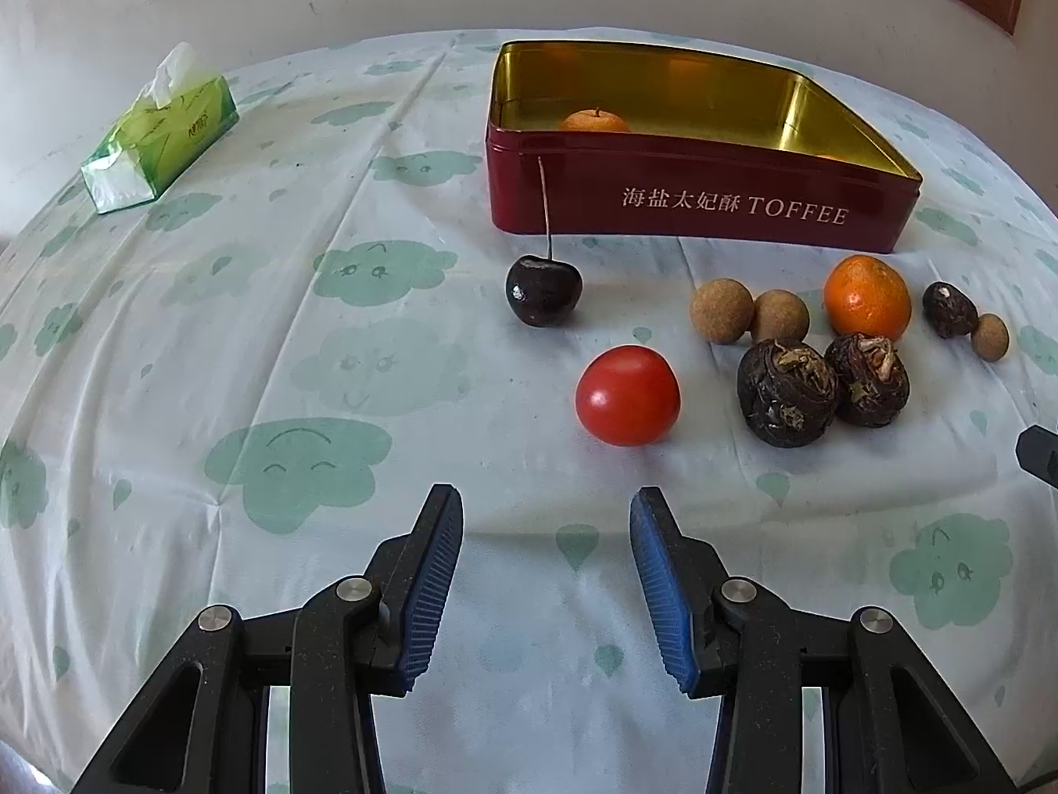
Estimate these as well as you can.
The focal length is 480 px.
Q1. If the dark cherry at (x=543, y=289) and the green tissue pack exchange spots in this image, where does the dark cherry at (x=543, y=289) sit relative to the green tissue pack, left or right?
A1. Left.

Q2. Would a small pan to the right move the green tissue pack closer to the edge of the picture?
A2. Yes.

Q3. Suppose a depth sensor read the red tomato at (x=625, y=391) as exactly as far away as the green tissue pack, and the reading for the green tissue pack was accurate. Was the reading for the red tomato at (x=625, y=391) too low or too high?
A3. Too high.

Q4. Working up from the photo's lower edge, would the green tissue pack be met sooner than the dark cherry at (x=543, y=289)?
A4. No.

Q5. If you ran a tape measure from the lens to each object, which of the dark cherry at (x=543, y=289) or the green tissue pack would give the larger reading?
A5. The green tissue pack.

